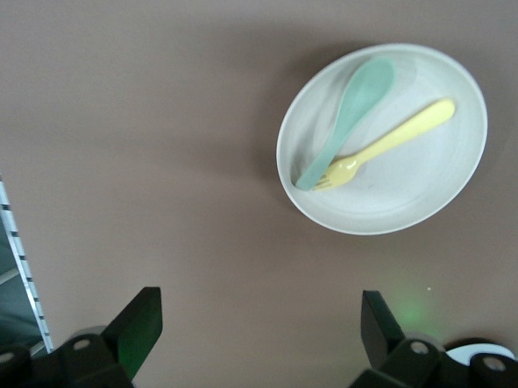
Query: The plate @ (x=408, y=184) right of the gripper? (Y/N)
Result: Y
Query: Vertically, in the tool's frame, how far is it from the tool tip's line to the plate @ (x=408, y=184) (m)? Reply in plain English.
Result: The up/down move of the end effector in its own frame that lines it up with the plate @ (x=408, y=184) is 0.041m up.
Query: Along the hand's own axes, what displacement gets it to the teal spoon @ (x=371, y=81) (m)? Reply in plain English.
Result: The fingertips will meet the teal spoon @ (x=371, y=81) after a gripper-frame move of 0.088m to the right, 0.138m up and 0.149m forward.
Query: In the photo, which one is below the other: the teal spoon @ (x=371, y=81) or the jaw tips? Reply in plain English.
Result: The jaw tips appear below the teal spoon @ (x=371, y=81) in the photo.
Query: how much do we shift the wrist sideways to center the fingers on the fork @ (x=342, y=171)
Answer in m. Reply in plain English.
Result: The lateral shift required before the jaws line up with the fork @ (x=342, y=171) is 0.071m to the right.
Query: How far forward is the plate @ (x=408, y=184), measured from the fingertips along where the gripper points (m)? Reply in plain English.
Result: For the fingertips to be even with the plate @ (x=408, y=184), the arm must advance 0.214m.
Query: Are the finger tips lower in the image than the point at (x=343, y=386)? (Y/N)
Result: N.
